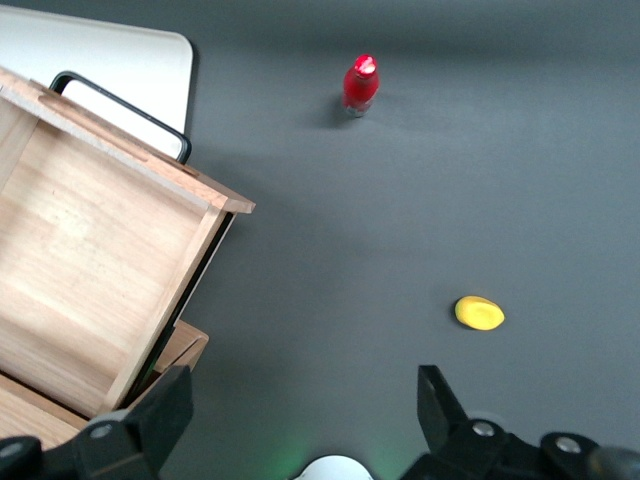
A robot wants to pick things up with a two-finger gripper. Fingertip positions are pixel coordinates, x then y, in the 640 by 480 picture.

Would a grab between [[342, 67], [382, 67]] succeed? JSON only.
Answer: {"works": true}

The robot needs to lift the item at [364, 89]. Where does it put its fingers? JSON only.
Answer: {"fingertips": [[341, 82], [388, 72]]}

